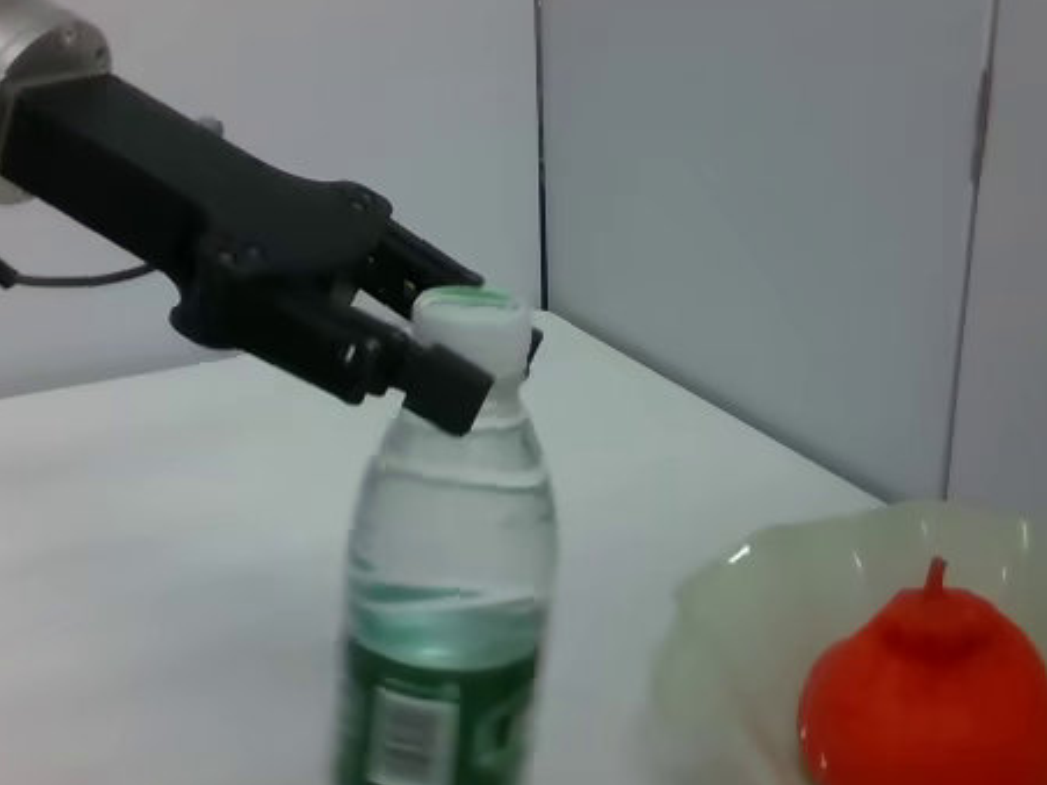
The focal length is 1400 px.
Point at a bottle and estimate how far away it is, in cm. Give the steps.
Pixel: (453, 558)
Edge pixels: (347, 589), (548, 607)
Span in the image = √((548 - 347)² + (607 - 589)²) = 202 px
Real span ≈ 5.7 cm
Depth = focal length · real span / span in the image = 1400 · 5.7 / 202 = 39.5 cm
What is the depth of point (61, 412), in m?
0.817
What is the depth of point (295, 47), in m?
0.855
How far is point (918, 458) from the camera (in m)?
0.676
